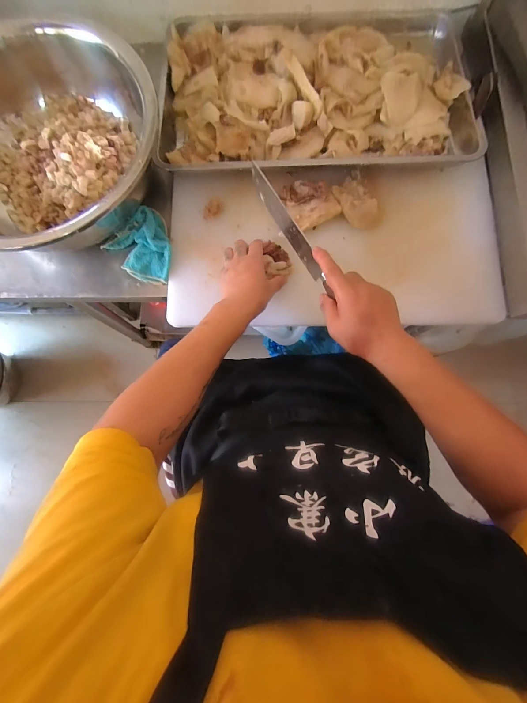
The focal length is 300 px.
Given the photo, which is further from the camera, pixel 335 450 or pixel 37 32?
pixel 37 32

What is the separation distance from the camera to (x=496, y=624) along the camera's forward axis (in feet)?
0.56

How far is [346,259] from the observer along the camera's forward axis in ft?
1.83

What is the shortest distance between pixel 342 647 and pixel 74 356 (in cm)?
156.6

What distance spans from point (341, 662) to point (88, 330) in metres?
1.57

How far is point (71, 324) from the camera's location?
138.5 centimetres

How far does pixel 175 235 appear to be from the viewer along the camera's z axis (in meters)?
0.57

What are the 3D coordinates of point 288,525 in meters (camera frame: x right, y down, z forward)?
(0.021, 0.141, 0.240)

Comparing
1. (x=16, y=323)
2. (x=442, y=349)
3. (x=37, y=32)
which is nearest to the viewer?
(x=37, y=32)

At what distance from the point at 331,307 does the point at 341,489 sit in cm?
22.8

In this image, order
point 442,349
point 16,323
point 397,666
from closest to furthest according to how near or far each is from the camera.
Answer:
point 397,666 < point 442,349 < point 16,323

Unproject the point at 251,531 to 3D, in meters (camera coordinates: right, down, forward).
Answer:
(-0.009, 0.140, 0.232)

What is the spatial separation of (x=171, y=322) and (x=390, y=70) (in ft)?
2.01

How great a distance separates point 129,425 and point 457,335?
913 millimetres

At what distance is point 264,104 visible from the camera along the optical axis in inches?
22.22

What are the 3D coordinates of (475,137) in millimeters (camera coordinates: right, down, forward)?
(382, -386, 535)

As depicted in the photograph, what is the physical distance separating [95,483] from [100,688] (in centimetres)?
13.9

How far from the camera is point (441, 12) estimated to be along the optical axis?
0.62m

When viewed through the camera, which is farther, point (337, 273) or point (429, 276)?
point (429, 276)

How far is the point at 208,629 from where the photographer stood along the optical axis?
0.17m

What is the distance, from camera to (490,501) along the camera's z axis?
0.34 meters

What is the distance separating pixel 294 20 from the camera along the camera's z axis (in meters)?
0.64

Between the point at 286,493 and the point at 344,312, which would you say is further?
the point at 344,312
